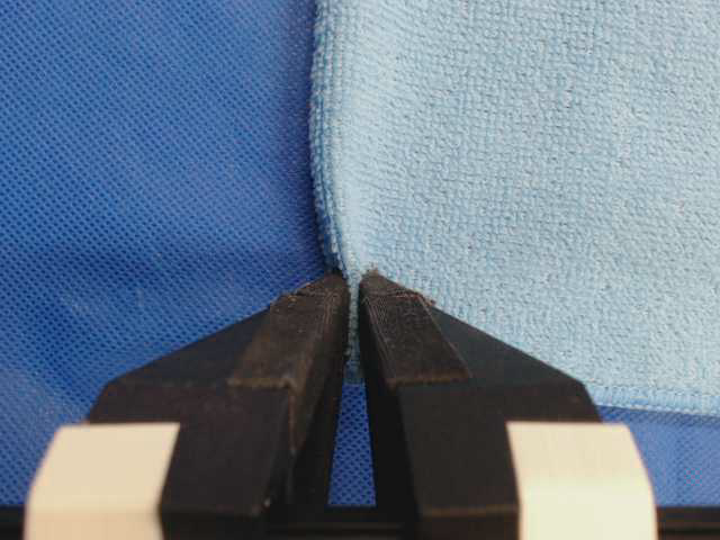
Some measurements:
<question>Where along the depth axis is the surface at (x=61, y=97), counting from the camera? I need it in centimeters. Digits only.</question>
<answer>13.7</answer>
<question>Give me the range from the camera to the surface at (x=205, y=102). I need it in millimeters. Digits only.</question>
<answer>140</answer>
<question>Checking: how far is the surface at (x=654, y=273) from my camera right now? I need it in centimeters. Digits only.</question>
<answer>16.6</answer>
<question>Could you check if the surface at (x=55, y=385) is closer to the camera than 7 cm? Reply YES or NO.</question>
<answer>NO</answer>
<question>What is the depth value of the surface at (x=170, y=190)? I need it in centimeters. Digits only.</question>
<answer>13.9</answer>
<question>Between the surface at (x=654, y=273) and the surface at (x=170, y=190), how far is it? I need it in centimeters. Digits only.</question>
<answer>11.0</answer>
